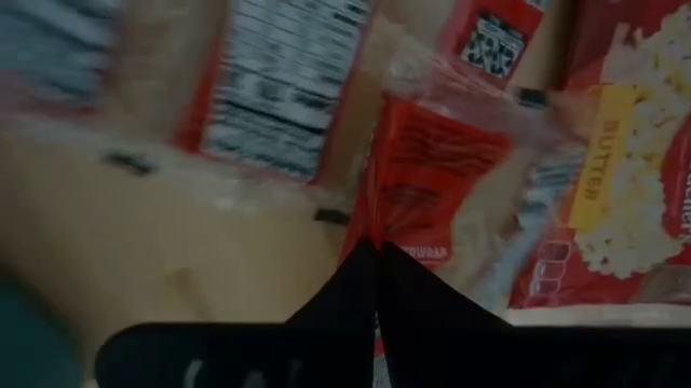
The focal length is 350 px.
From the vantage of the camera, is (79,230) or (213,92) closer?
(213,92)

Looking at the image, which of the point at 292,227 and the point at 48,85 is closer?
the point at 48,85

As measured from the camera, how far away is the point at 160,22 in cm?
10.6

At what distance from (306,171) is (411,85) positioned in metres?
0.049

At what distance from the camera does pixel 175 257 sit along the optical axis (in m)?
0.164

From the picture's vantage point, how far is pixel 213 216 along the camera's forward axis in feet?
0.518

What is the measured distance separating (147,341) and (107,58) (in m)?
0.107

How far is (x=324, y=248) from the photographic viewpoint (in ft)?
0.546

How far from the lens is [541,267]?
15.9 cm

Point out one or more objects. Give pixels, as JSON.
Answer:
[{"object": "red popcorn bag", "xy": [397, 221]}]

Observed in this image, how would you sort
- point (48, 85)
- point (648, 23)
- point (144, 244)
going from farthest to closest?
point (144, 244) → point (648, 23) → point (48, 85)

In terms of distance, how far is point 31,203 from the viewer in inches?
5.96

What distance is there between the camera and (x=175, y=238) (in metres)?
0.161

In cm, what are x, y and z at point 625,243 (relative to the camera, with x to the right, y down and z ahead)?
(12.5, 2.1, 15.6)

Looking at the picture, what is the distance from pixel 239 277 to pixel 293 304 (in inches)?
1.19

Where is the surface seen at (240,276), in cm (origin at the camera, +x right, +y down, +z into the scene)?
(-5.3, 3.8, 16.9)

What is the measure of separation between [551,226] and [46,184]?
220 mm

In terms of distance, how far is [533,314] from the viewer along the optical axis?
166 millimetres
